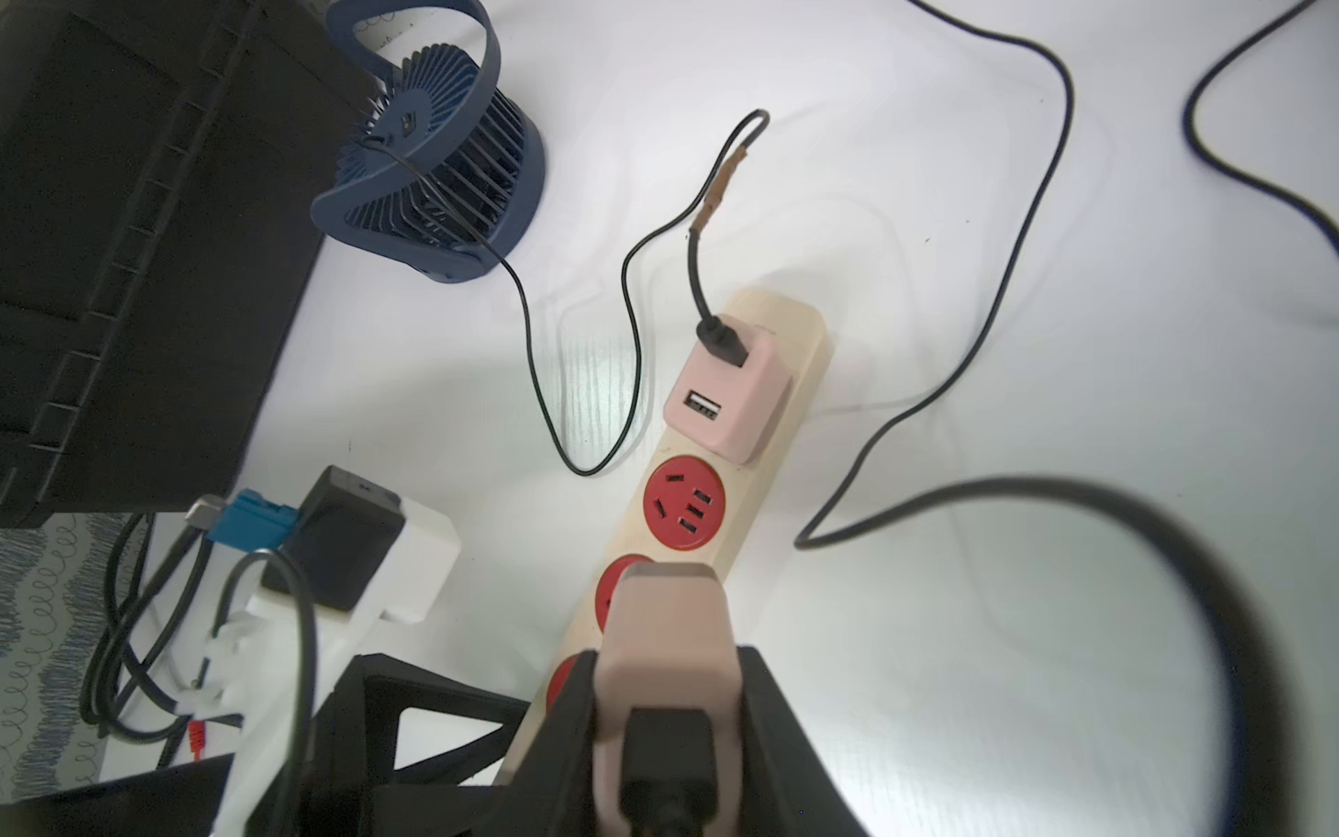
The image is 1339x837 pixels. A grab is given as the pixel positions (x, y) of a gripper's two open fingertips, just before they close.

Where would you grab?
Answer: [[679, 238], [729, 232]]

